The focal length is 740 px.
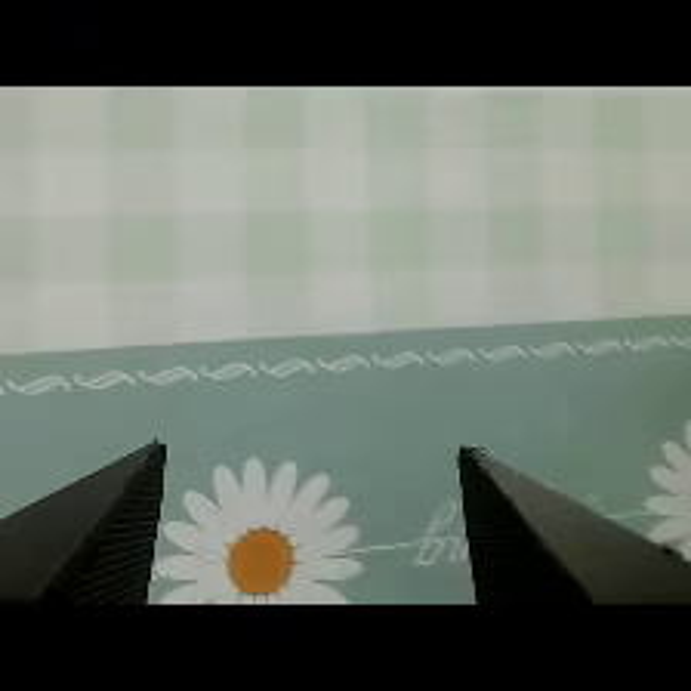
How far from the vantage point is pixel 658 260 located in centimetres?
50.8

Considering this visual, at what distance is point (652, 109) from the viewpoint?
1.683ft

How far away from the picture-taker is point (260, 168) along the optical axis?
449mm

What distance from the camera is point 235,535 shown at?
0.427 meters

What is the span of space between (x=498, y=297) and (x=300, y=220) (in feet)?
0.449

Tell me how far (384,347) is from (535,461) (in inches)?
4.86

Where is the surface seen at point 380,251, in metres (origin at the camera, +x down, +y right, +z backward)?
(-0.066, 0.037, -0.463)

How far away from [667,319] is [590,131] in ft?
0.455

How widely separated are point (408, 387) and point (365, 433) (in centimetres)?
4.0

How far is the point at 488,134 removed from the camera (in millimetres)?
485

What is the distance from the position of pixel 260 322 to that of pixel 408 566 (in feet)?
0.565

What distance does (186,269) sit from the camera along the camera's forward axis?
0.435 m

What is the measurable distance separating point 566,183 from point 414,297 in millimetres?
134

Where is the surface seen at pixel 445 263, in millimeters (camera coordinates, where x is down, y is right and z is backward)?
(-60, 79, -472)

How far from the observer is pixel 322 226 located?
0.455m

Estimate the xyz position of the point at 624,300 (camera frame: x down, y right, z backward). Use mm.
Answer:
(-38, 204, -500)

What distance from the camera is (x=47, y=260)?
417 millimetres

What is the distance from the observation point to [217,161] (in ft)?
1.455
